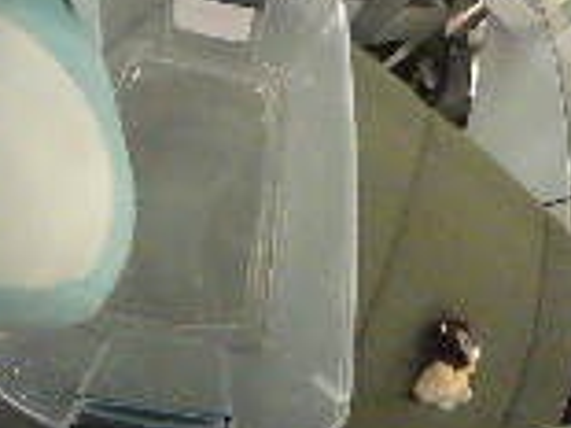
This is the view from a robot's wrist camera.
From this vantage point, how far off is the spot at (532, 94) (m)? Roughly is fine. Answer: 2.5 metres.
For this image, determine the depth of the spot at (134, 156). Use m. Roughly is fine. Answer: 0.3 metres.
how far away is the spot at (440, 94) from the spot at (134, 156)
Use m. Roughly is fine. Answer: 6.0 metres.
please estimate depth for the spot at (440, 94)
Use m. Roughly is fine. Answer: 4.8 metres.
Tell me the distance from the viewpoint to the spot at (543, 175). Use m. Roughly is fine. Answer: 2.1 metres.
Okay, the spot at (186, 53) versus the spot at (517, 42): which one's closer to the camera? Answer: The spot at (186, 53).
